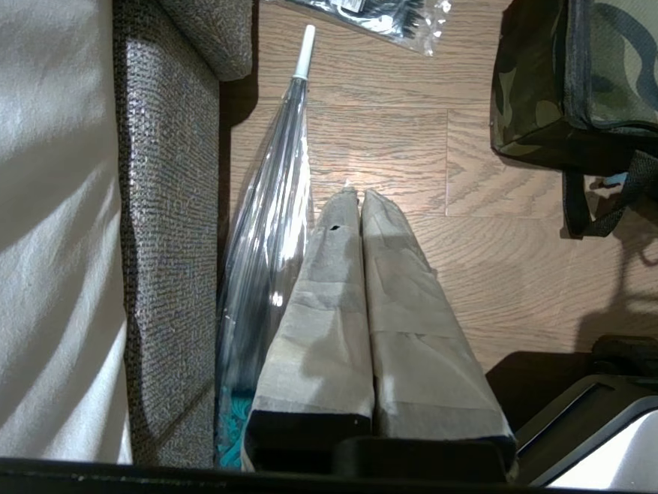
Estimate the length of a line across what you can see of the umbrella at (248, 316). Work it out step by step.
Physical size ≈ 41.8 cm
Edges: (216, 447), (307, 82)
Size in pixels = sqrt((307 - 216)^2 + (447 - 82)^2) = 376 px
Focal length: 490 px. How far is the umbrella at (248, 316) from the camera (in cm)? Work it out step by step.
Depth = focal length * physical size / size in pixels = 490 * 41.8 / 376 = 54.5 cm
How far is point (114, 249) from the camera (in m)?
0.262
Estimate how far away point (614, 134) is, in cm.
42.4
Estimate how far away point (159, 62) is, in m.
0.305
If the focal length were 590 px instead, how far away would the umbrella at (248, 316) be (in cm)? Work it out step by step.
Depth = focal length * physical size / size in pixels = 590 * 41.8 / 376 = 65.6 cm
